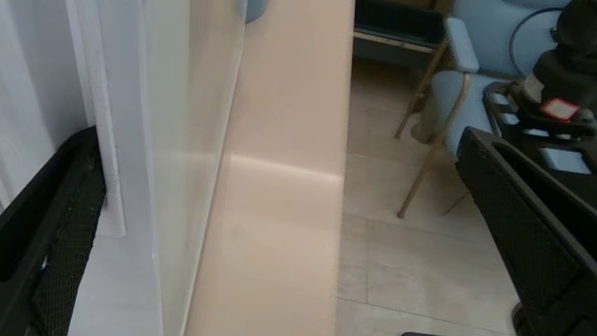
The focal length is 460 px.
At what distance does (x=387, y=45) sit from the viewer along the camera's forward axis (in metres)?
1.870

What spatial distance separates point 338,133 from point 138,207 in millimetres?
361

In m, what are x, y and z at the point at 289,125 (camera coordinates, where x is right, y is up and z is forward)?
(-0.011, 0.043, 0.469)

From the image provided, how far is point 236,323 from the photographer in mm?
306

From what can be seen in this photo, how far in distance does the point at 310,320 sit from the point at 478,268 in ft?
4.426

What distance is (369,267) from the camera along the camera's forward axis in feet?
4.907

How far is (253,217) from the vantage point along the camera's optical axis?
374mm

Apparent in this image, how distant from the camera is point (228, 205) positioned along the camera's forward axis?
37.8 cm

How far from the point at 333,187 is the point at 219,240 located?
11.8 cm

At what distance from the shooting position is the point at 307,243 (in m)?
0.364

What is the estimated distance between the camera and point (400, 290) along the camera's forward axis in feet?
4.882

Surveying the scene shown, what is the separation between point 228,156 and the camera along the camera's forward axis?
0.421m

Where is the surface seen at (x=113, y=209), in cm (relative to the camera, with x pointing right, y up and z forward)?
(-5.1, -1.1, 12.4)

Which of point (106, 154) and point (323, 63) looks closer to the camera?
point (106, 154)

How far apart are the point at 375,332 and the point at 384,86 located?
3.783 ft

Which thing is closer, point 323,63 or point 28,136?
point 28,136

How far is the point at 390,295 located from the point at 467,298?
223mm

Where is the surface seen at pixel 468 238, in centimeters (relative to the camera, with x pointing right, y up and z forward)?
(55.7, -23.2, 160.8)

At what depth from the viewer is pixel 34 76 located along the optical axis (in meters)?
0.097

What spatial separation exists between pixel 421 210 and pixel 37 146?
1.648m
